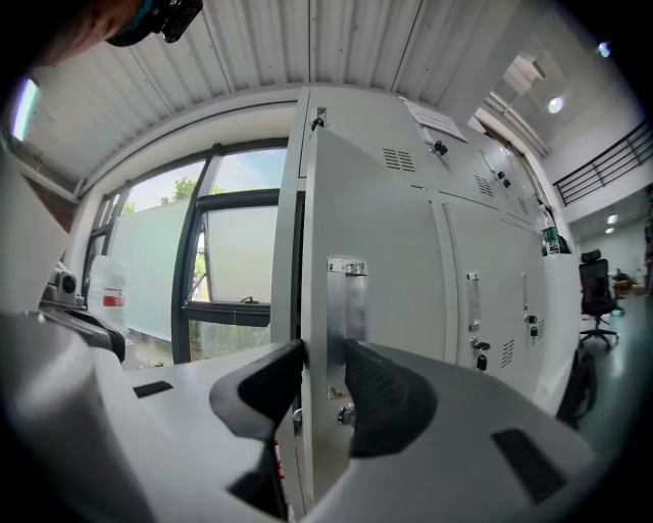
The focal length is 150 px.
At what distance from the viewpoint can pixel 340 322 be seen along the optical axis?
0.344 feet

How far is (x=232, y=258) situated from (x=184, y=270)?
1.204 feet

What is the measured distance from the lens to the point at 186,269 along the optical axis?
883mm

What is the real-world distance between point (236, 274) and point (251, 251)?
0.703 feet

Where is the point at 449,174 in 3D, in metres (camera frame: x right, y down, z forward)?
(0.297, -0.218, 0.278)

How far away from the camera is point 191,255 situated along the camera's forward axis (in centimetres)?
93.0

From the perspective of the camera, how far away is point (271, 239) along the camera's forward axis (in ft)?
3.569

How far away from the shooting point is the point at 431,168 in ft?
0.906

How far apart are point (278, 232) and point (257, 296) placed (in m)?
1.000

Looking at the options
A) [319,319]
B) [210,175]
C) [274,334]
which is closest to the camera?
[319,319]

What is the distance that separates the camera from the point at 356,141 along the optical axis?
27.8cm

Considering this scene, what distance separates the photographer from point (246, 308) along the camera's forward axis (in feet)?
2.896

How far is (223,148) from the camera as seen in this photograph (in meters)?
1.143

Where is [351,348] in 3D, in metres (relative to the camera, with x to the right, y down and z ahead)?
(0.017, 0.053, 0.091)

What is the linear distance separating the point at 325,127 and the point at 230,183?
1252mm

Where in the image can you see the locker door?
(393, 297)

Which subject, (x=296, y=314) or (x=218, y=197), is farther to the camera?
(x=218, y=197)
